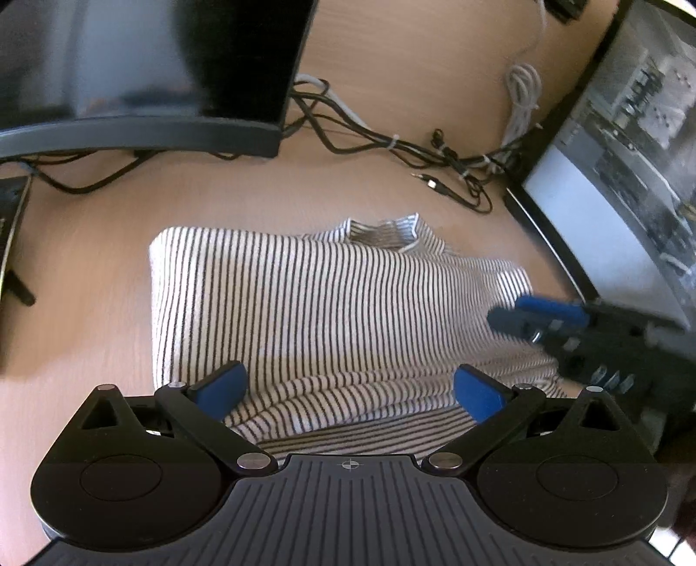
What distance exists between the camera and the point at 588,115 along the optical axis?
0.895ft

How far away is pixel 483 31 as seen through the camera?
270 millimetres

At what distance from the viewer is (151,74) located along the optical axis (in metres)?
0.10

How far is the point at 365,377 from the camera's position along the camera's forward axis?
16.2cm

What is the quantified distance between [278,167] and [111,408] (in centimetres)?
26.6

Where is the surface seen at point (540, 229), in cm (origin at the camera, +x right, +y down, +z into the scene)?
(24.7, -8.6, 36.8)

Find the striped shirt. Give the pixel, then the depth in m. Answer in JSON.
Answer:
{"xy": [322, 304], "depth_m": 0.175}

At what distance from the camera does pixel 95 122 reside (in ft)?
0.36

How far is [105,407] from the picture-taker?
0.242 feet

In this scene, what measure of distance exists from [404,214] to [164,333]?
0.24 metres

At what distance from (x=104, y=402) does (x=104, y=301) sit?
0.11 metres

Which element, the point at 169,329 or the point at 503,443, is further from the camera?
the point at 169,329

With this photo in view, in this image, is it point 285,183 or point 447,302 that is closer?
point 447,302

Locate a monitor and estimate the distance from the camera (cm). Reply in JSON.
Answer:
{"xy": [130, 65], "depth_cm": 9.7}

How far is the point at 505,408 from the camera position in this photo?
8.3cm

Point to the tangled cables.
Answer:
(391,144)

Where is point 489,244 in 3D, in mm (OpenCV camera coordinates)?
(153, -56, 334)

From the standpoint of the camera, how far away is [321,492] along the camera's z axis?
0.177 feet

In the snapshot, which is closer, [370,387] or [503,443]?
[503,443]

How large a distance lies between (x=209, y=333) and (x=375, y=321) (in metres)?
0.09
